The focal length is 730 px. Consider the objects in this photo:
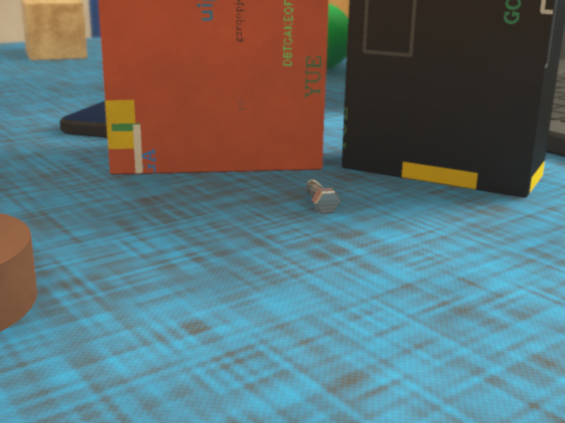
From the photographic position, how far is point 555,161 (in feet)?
1.21

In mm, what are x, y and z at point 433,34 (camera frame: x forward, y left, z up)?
(311, -64, 76)

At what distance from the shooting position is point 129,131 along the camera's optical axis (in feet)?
1.08

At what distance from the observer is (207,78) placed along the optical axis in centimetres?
32.6

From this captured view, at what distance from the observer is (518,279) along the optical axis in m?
0.23

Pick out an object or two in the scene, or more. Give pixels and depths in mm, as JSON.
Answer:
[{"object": "bolt", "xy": [322, 197], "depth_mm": 287}]

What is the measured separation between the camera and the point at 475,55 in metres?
0.30

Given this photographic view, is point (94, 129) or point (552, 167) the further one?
point (94, 129)

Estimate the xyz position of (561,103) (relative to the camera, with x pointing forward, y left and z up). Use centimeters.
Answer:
(44.6, -17.2, 6.6)

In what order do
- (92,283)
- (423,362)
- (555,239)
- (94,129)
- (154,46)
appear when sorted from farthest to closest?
(94,129), (154,46), (555,239), (92,283), (423,362)

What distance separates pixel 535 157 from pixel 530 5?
0.211ft

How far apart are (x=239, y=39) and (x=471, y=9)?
10.0 cm

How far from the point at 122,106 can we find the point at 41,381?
0.17 meters

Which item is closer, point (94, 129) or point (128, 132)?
point (128, 132)

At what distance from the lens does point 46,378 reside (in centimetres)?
17.7

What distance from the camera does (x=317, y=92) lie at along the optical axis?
0.34m

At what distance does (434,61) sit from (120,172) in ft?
0.49

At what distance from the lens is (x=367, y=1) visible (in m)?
0.32
